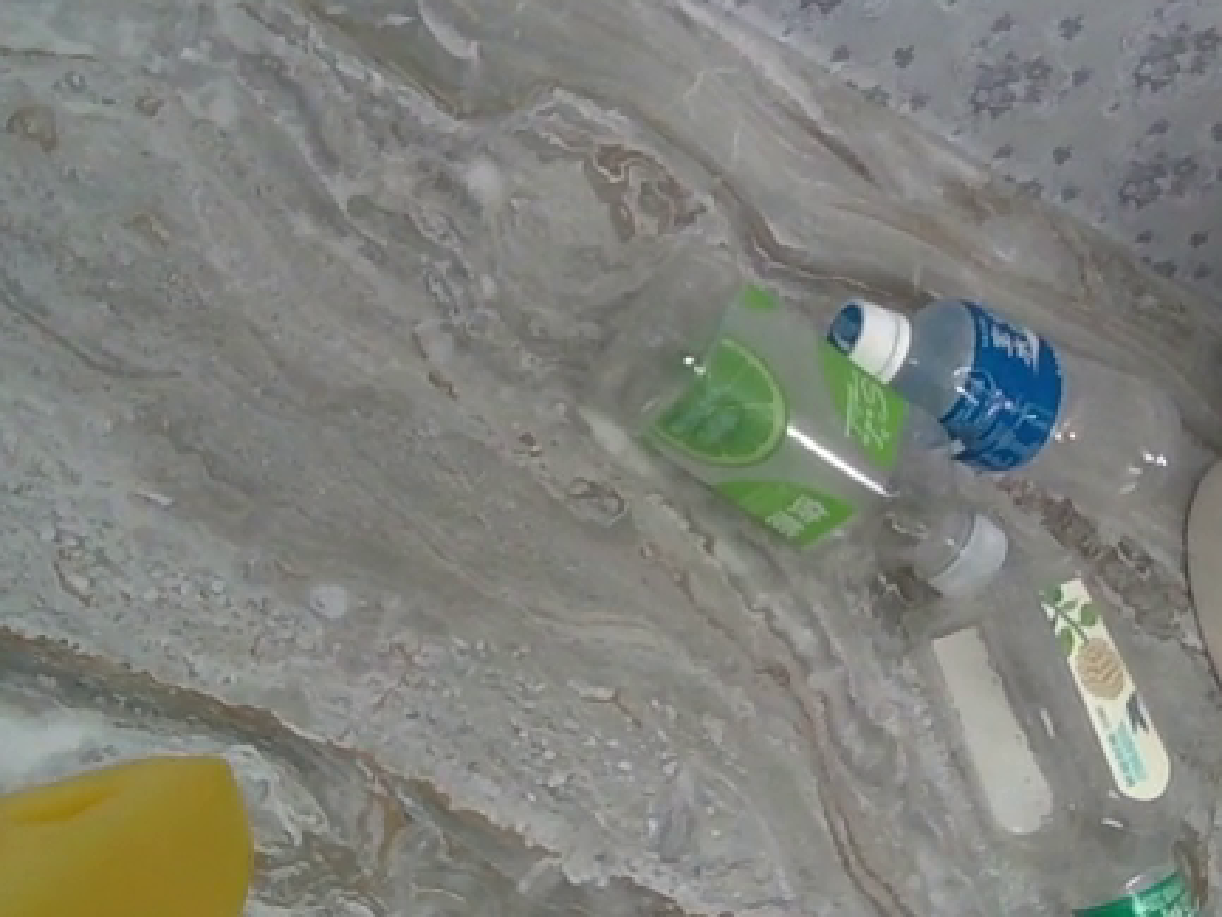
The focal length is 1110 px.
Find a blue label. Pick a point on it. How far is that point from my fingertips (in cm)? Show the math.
Where the fingertips would meet: at (785, 821), depth ≈ 9.3 cm
Blue label: at (1011, 390), depth ≈ 43.2 cm
Ahead = object depth − fingertip depth = 43.2 − 9.3 = 33.9 cm
Right of the fingertips ≈ 9.3 cm
Down from the fingertips ≈ -4.1 cm
Straight-line distance = √(ahead² + right² + down²) = √(33.9² + 9.3² + (-4.1)²) = 35.4 cm
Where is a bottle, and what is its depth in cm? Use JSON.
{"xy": [1104, 791], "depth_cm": 36.7}
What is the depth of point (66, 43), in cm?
34.3
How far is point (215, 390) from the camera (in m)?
0.32
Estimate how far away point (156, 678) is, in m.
0.28
